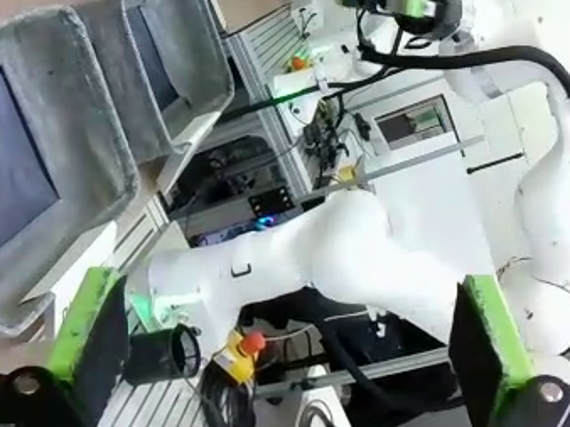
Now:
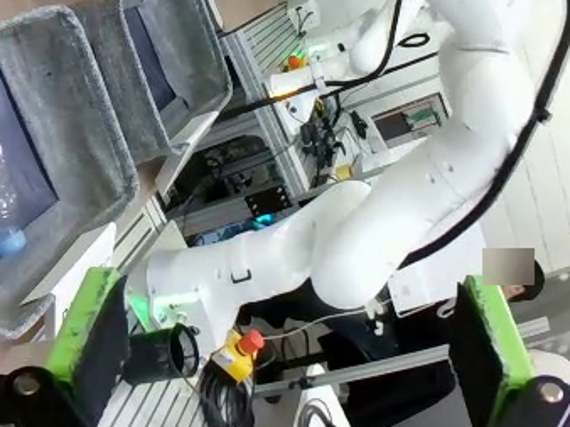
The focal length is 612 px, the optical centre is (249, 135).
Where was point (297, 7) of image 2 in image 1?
[301, 8]
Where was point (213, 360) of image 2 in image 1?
[214, 361]
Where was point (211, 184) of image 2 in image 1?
[214, 185]
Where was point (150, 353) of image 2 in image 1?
[152, 353]
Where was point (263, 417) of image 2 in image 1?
[265, 418]
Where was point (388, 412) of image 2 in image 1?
[390, 414]
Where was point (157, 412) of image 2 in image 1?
[158, 413]
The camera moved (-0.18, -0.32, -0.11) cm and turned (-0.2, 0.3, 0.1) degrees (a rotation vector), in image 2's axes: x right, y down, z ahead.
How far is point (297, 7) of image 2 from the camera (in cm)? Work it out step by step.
Match in image 1: (301, 8)
Lens distortion: small
With the camera's turn undone = (301, 8) rotated by (0.2, -0.3, -0.1) degrees = (298, 6)
Shift in x = 298 - 297 = 1 px, too small to triangulate
Depth by eye ~ 277.1 cm
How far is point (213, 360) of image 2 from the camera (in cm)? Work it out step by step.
Match in image 1: (214, 361)
Lens distortion: too large to triangulate
Depth by eye ~ 109.4 cm
